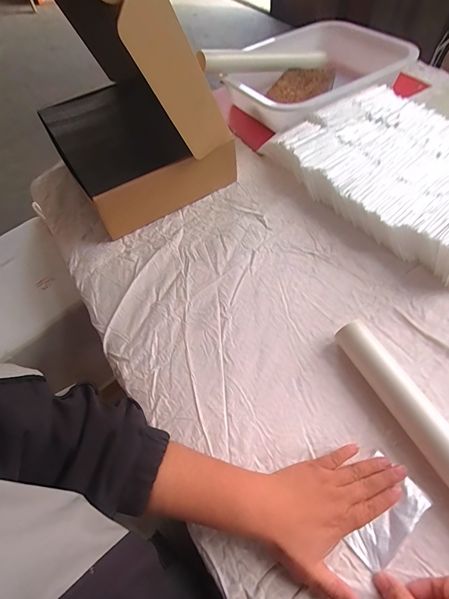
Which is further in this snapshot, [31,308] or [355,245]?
[31,308]

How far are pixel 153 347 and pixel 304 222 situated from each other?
318 mm

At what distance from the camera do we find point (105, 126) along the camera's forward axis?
0.664 m

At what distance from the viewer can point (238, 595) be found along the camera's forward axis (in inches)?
12.07

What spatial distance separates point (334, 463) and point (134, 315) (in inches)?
12.43

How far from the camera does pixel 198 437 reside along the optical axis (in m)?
0.382

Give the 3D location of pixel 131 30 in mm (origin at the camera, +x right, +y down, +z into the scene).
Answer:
(-99, -285, 349)

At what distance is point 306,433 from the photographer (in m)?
0.373

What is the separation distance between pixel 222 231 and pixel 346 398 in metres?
0.319

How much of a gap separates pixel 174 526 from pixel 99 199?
45.9 centimetres

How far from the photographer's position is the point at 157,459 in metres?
0.290

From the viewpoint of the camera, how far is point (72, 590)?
0.184m

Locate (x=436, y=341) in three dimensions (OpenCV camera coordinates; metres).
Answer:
(0.271, 0.054, 0.421)

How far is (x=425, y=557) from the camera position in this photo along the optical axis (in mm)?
310

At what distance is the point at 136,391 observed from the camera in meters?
0.424

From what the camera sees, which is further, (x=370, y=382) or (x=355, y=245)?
(x=355, y=245)

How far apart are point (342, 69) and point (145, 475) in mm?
850

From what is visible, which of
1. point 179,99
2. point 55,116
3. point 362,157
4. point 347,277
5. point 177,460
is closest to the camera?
point 177,460

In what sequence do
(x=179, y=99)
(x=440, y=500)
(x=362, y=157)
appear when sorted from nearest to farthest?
(x=440, y=500), (x=179, y=99), (x=362, y=157)

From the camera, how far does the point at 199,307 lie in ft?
1.556

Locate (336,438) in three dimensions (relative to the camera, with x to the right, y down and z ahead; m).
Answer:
(0.126, 0.155, 0.370)

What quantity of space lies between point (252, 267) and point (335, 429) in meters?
0.250

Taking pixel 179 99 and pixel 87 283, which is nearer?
pixel 179 99
